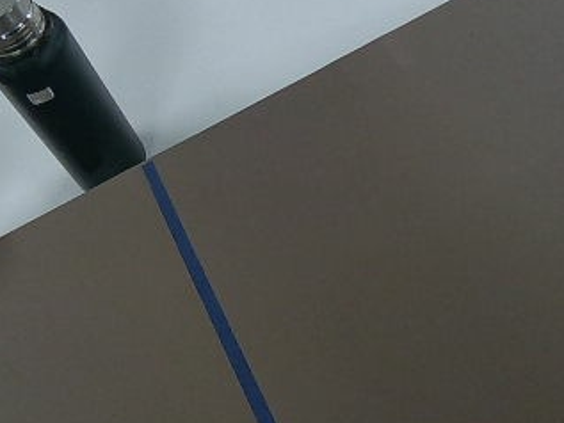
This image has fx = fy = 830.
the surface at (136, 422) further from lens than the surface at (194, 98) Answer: No.
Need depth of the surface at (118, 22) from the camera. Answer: In camera coordinates, the surface at (118, 22) has a depth of 34.4 in.
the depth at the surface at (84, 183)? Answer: Seen from the camera, the surface at (84, 183) lies at a depth of 28.9 in.
